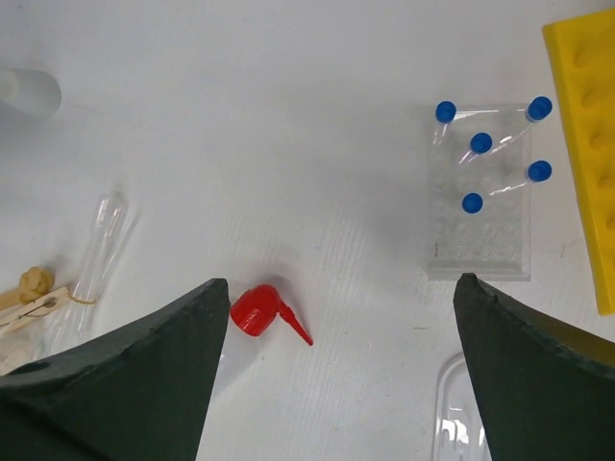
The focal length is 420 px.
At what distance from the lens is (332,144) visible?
1.185 feet

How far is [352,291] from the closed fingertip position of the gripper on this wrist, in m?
0.216

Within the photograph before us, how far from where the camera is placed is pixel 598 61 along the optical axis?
294 mm

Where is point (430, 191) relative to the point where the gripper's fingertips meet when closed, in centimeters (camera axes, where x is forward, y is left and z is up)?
(19.3, -9.1, 5.2)

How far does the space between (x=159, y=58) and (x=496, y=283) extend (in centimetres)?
36.4

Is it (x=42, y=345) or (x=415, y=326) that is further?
(x=42, y=345)

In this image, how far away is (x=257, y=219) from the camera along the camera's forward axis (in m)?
0.380

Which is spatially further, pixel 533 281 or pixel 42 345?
pixel 42 345

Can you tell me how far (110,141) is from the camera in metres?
0.416

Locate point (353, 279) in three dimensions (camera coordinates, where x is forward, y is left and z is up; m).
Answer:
(0.360, -0.041, -0.043)

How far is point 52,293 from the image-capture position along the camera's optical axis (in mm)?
420

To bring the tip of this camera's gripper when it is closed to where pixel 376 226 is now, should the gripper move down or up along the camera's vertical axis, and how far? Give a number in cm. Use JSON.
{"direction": "up", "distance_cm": 2.3}

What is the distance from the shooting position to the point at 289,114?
37.1cm

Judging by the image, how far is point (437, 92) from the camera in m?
0.338

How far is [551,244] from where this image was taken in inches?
12.53

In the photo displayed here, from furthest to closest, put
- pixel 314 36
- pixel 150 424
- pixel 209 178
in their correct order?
pixel 209 178 → pixel 314 36 → pixel 150 424

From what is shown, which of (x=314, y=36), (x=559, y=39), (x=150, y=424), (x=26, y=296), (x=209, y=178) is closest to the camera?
(x=150, y=424)

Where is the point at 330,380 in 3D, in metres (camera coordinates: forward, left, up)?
(0.367, -0.021, -0.134)

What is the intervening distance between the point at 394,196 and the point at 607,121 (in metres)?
0.171

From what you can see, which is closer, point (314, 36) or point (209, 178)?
point (314, 36)

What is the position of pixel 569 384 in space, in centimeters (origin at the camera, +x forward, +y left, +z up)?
(7.0, -4.7, -2.8)

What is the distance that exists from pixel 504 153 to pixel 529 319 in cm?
26.8

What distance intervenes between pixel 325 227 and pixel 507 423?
10.77 inches

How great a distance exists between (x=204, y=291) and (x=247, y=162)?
0.871 feet

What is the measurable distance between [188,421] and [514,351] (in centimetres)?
8.6

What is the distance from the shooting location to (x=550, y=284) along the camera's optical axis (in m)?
0.319

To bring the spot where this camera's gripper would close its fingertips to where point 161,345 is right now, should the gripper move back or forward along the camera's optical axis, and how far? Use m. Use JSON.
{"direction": "back", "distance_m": 0.051}
